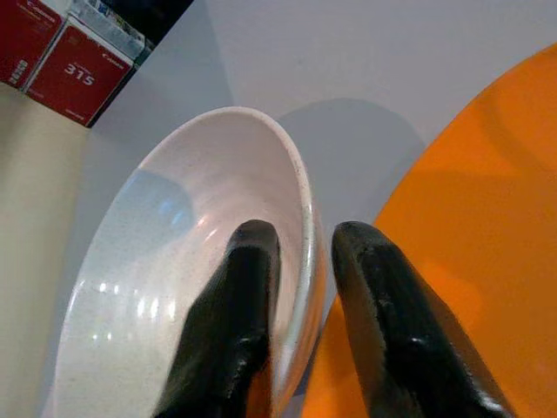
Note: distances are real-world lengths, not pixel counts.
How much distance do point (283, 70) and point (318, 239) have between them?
0.586ft

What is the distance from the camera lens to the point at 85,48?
55.7 cm

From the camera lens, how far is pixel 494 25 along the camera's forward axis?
149 mm

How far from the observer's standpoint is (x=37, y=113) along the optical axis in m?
0.586

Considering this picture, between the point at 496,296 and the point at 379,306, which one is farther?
the point at 496,296

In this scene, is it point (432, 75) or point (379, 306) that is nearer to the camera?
point (379, 306)

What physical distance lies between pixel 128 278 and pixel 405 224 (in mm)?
167

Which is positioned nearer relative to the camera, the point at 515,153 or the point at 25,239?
the point at 515,153

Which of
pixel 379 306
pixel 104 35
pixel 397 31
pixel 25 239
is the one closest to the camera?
pixel 379 306

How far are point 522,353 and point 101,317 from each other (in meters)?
0.201

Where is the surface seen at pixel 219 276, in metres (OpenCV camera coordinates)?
(-0.012, 0.015, 0.073)

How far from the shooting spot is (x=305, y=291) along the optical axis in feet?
0.320

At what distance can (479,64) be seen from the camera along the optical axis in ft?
0.480

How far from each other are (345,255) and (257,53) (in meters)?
0.246

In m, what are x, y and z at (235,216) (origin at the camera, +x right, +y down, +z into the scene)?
(-0.025, 0.007, 0.206)

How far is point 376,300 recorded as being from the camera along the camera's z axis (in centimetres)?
6.7

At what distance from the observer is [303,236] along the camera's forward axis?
0.354ft

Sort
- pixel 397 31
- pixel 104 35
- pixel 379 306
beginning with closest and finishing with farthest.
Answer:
pixel 379 306 < pixel 397 31 < pixel 104 35

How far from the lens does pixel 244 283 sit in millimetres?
69

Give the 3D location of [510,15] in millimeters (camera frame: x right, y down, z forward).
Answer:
(95, -78, 146)

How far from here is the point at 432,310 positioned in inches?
2.53

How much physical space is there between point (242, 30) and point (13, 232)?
375mm

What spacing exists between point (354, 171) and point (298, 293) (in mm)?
88
